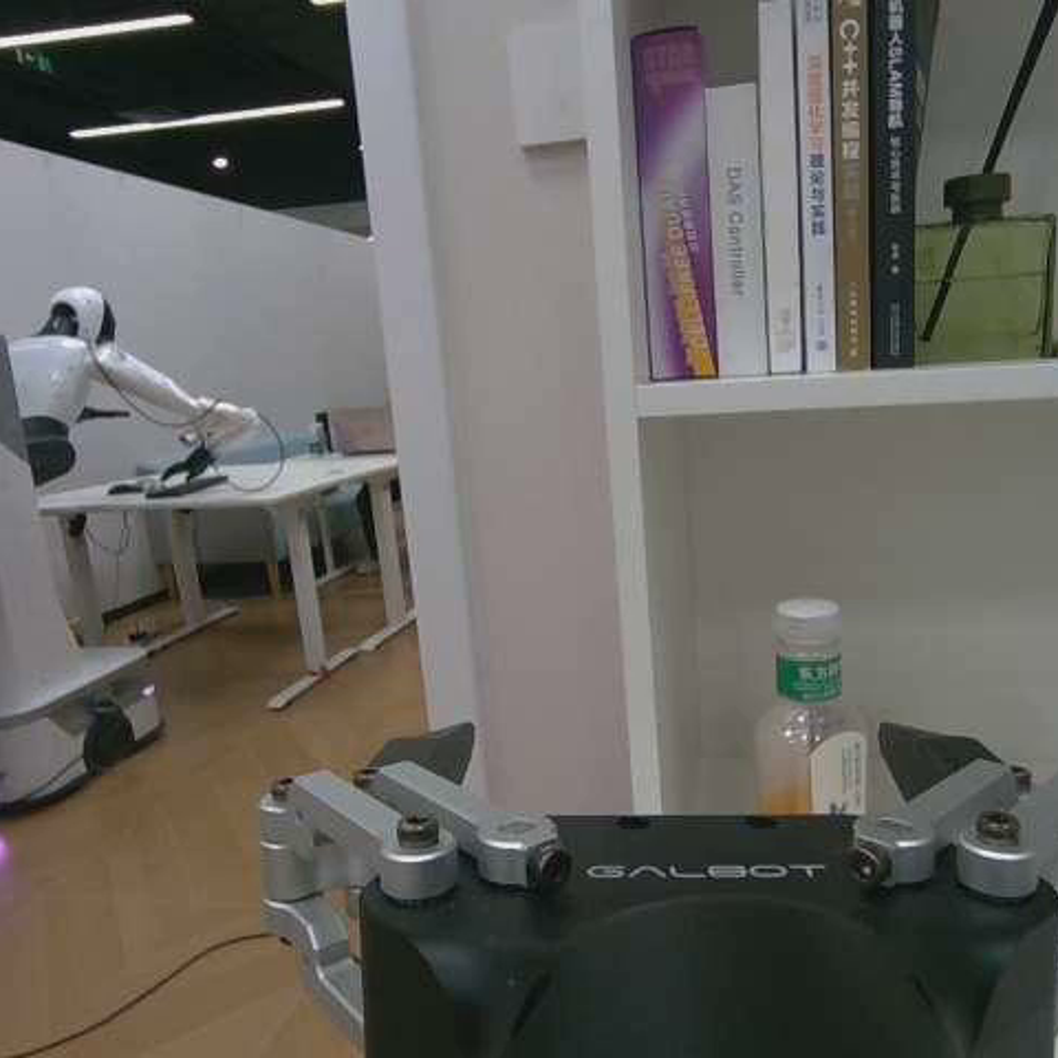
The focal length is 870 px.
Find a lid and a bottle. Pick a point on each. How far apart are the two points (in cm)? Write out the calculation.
Lid: pixel (803, 622), depth: about 53.0 cm
Bottle: pixel (810, 732), depth: about 53.5 cm
Difference across the image: about 6.9 cm
Depth difference = 53.5 - 53.0 = 0.5 cm
Distance = sqrt(difference across the image^2 + depth difference^2) = sqrt(6.9^2 + 0.5^2) = 6.9 cm
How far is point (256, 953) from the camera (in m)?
1.73
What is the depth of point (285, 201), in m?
5.93
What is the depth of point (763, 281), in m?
0.53
